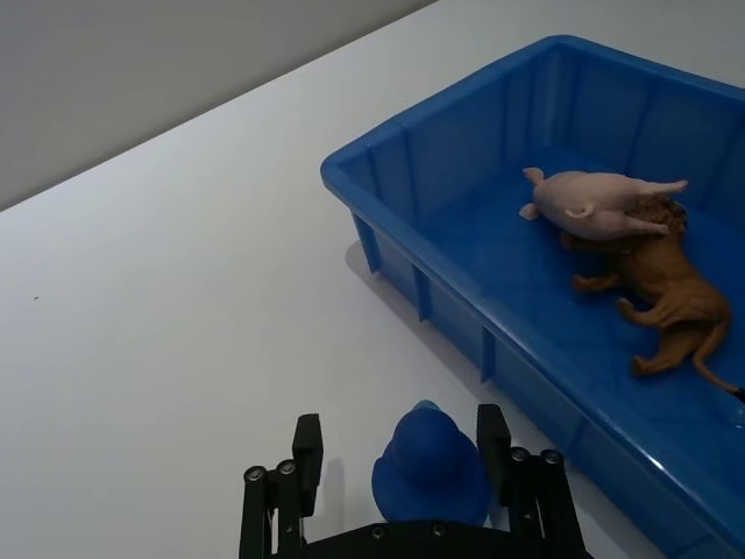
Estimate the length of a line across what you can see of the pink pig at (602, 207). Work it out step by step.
True span ≈ 3.0 cm
Edges: (599, 240), (606, 172)
Apparent span = √((606 - 599)² + (240 - 172)²) = 68 px
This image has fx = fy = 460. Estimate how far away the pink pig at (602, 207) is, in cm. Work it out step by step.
Depth = focal length × true span / apparent span = 460 × 3.0 / 68 = 20.3 cm
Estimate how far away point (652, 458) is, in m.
0.12
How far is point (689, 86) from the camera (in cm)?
22.1
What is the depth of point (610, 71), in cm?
25.1
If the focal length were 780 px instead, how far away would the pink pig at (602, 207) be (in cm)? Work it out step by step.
Depth = focal length × true span / apparent span = 780 × 3.0 / 68 = 34.4 cm
